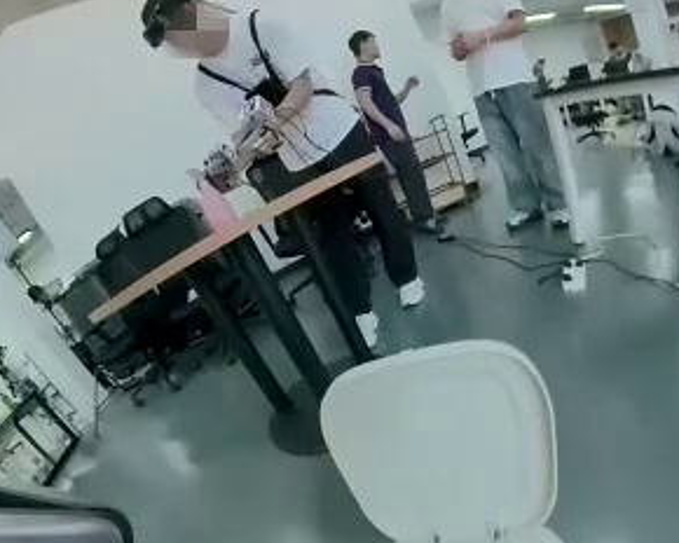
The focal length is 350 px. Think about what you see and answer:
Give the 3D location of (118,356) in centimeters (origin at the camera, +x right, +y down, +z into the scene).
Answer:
(-140.8, 46.4, 197.8)

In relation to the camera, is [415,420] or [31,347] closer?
[415,420]

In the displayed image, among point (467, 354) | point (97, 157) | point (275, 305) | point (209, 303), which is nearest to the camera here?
point (467, 354)

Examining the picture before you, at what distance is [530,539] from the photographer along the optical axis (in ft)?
0.779

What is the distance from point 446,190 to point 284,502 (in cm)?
280.9

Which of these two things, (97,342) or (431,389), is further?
(97,342)

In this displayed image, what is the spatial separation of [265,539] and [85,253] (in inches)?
121.11

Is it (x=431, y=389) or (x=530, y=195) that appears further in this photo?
(x=530, y=195)

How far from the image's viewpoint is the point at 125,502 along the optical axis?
1.207 m

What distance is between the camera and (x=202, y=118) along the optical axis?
9.134 feet

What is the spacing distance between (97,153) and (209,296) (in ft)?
8.148

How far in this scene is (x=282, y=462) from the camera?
105.3 cm

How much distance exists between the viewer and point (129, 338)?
6.834 feet

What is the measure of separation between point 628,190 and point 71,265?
172.12 inches

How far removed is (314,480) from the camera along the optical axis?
91.8 cm

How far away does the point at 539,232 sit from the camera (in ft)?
6.181

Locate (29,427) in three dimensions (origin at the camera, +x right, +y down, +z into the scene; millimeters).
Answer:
(-2446, 1015, 2020)

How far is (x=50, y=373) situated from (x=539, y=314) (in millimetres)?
3352

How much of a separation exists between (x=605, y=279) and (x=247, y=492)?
1.574 m

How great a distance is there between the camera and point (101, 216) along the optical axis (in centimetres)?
281.2

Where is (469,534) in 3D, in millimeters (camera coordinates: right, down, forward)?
(132, 248, 265)

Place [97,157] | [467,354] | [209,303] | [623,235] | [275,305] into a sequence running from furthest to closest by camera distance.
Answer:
[97,157] > [623,235] > [209,303] > [275,305] > [467,354]

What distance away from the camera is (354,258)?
157.1 cm
